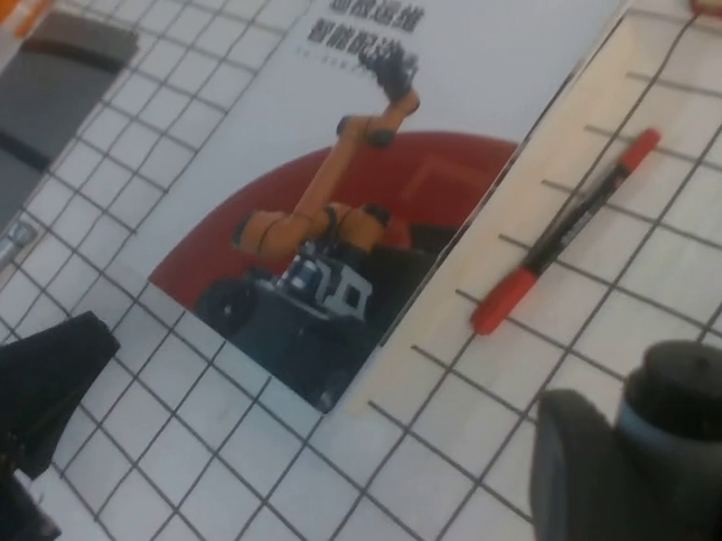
Q: ok so pixel [350, 193] and pixel [720, 454], which one is further away from the camera in this shot
A: Checking pixel [350, 193] against pixel [720, 454], the farther from the camera turns out to be pixel [350, 193].
Q: How far does pixel [690, 194] sit from pixel [126, 125]?
A: The direct distance between pixel [126, 125] and pixel [690, 194] works out to 45.4 cm.
Q: Looking at this photo, what's the depth of pixel [690, 194]?
A: From the lens, pixel [690, 194] is about 40.2 cm away.
Q: From this vantage point, how far off is pixel [116, 484]?
A: From the lens, pixel [116, 484] is about 48.3 cm away.
Q: What's the as-the-crow-flies distance from pixel [350, 193] to pixel [705, 17]?
A: A string stretched from pixel [350, 193] to pixel [705, 17] would measure 21.7 cm.
Q: Is the gap between the camera and pixel [126, 125] smaller than 30 cm?
A: No
